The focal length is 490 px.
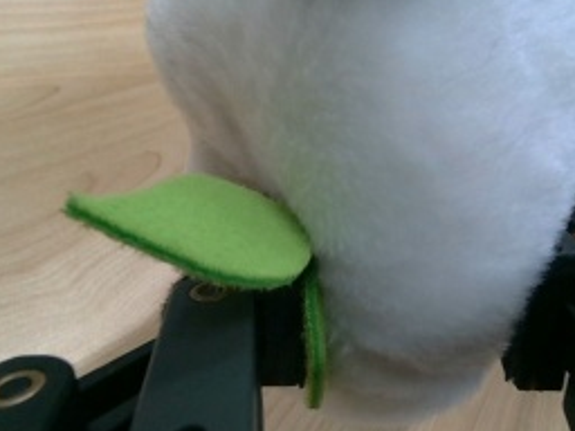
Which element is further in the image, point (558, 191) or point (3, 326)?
point (3, 326)

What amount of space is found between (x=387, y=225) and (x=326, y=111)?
0.017 metres

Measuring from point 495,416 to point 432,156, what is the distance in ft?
0.884

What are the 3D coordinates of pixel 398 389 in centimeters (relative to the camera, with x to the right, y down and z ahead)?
(1.9, 2.9, 7.9)

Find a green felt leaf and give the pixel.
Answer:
(203, 230)

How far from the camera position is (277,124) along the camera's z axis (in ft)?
0.228

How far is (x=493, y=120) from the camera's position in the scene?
58mm

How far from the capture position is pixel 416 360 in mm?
75

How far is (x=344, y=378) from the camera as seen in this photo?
0.079m

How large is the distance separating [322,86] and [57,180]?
21.4 centimetres

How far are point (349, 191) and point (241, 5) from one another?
0.095 feet

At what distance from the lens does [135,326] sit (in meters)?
0.214

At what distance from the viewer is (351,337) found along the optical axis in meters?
0.076

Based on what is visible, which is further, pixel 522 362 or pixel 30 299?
pixel 30 299

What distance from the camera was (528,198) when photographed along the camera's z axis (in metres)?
0.063

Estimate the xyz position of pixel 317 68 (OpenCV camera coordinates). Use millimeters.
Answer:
(4, -19, 62)

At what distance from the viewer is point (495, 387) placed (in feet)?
0.959
